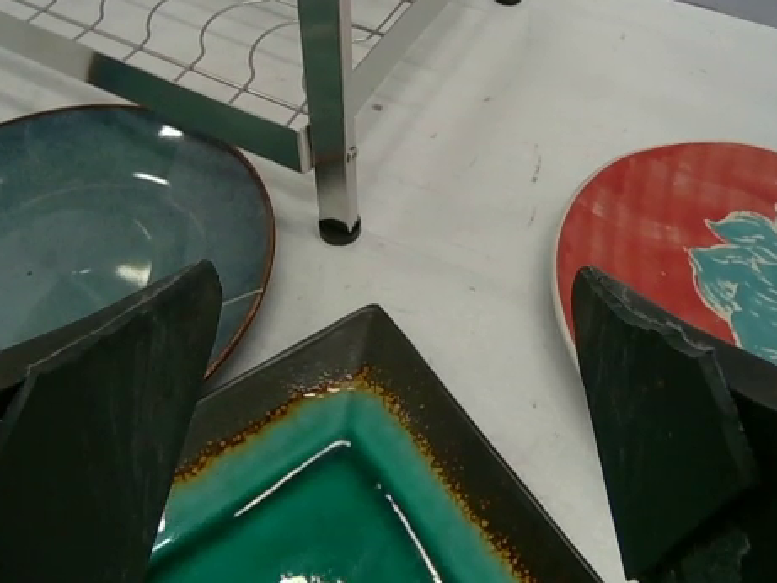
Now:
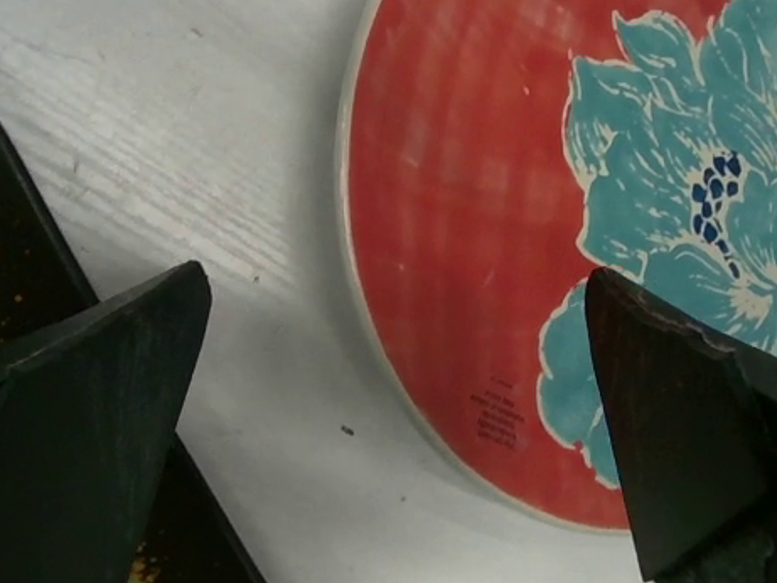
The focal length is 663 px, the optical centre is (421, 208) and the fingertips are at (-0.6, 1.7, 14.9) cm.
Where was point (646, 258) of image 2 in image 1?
out of view
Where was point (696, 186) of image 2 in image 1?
out of view
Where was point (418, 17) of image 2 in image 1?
[582, 249]
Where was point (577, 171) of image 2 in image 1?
[717, 311]
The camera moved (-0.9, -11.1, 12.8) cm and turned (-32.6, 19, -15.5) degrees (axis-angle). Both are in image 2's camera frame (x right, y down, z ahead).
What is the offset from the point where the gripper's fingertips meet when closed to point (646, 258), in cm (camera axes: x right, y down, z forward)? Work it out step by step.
In image 1: out of view, so can't triangulate
Depth by eye ≈ 23.2 cm
Right of the camera = (x - centre x) · depth / focal length = (646 - 421) · 23.2 / 663 = 7.9 cm
Down from the camera = (y - centre y) · depth / focal length = (258 - 208) · 23.2 / 663 = 1.7 cm
From the fingertips = (right, down, depth) - fingertips = (7.9, 1.7, 23.2) - (-0.6, 1.7, 14.9) = (8.5, 0.0, 8.3) cm
If I closed now, would that point be between the fingertips? no
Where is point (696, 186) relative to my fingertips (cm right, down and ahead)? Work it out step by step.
In image 1: out of view, so can't triangulate
Depth by eye ≈ 24.4 cm
Right of the camera = (x - centre x) · depth / focal length = (696 - 421) · 24.4 / 663 = 10.1 cm
Down from the camera = (y - centre y) · depth / focal length = (186 - 208) · 24.4 / 663 = -0.8 cm
From the fingertips = (right, down, depth) - fingertips = (10.1, -0.8, 24.4) - (-0.6, 1.7, 14.9) = (10.7, -2.5, 9.5) cm
If I closed now, would that point be between the fingertips? no
